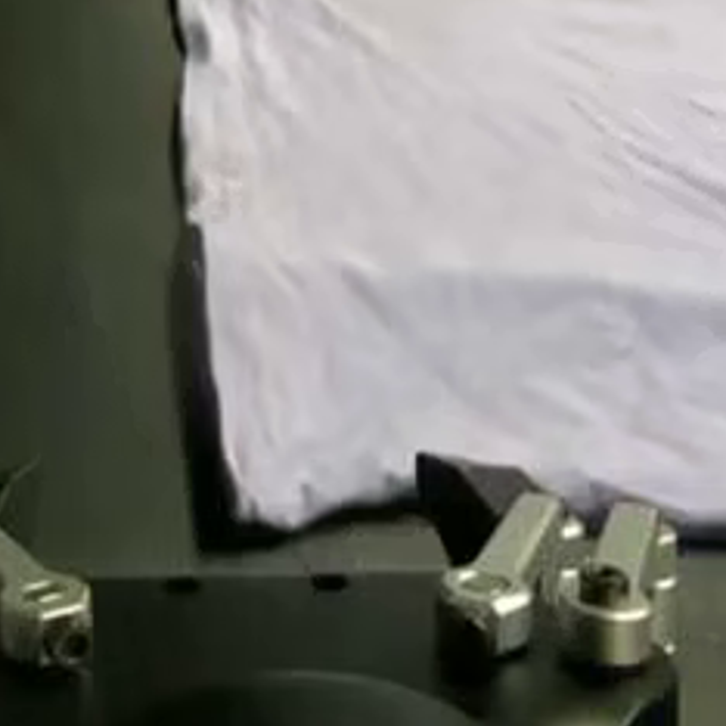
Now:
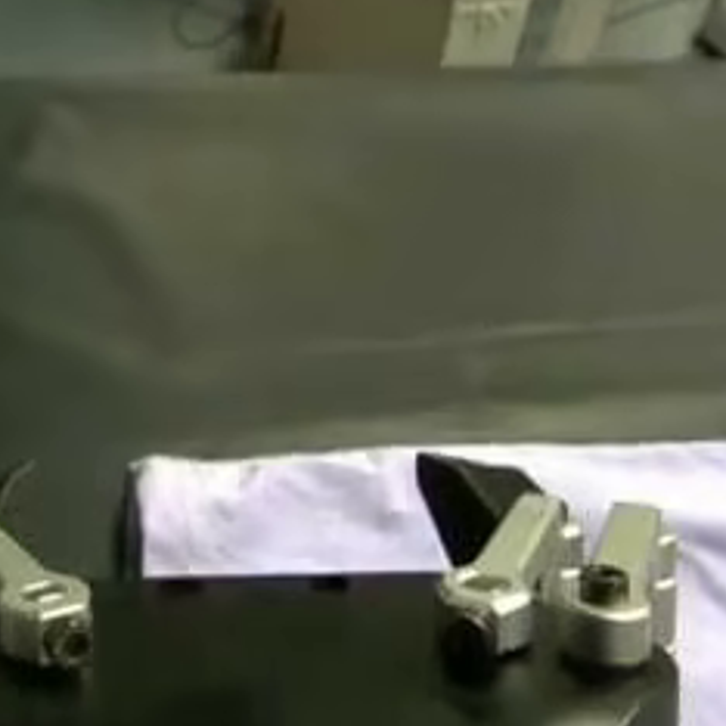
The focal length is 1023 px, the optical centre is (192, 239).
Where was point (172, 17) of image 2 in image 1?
out of view
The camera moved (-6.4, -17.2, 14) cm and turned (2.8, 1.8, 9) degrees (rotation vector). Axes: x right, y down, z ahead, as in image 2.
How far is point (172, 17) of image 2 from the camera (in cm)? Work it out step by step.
In image 1: out of view, so can't triangulate
Depth ~ 221.5 cm
